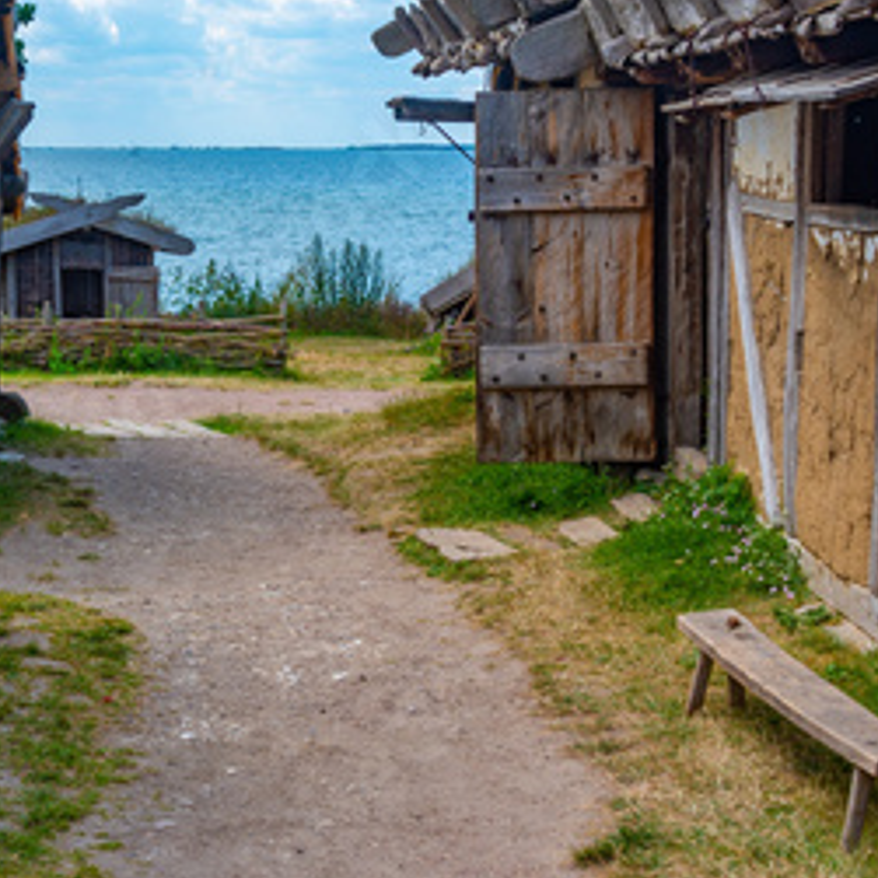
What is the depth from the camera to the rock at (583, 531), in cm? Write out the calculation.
Edge pixels: (562, 536), (612, 527)
Real span across the view ≈ 29.7 cm
Span in the image = √((612 - 562)² + (536 - 527)²) = 51 px
Focal length ≈ 1520 px
Distance from the camera = focal length · real span / span in the image = 1520 · 29.7 / 51 = 885.2 cm
